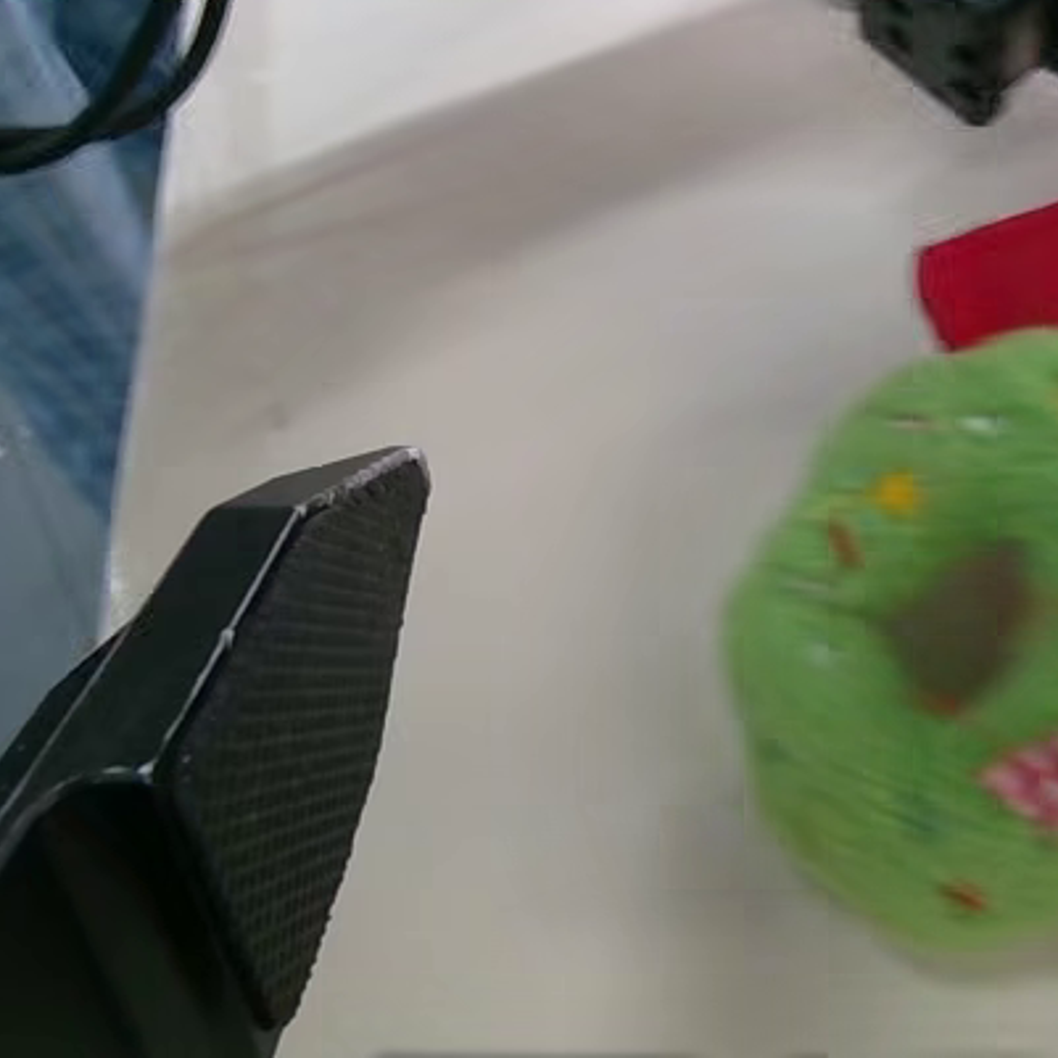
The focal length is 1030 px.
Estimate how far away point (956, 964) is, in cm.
12.6
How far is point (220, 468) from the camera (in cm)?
20.9
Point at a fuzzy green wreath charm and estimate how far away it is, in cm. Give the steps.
Position in the image: (972, 740)
Opposite edges: (963, 355), (967, 948)
Span in pixels = sqrt((967 - 963)^2 + (948 - 355)^2) = 593 px
Real span: about 7.9 cm
Distance from the camera = focal length * real span / span in pixels = 1030 * 7.9 / 593 = 13.7 cm
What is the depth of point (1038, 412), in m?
0.143
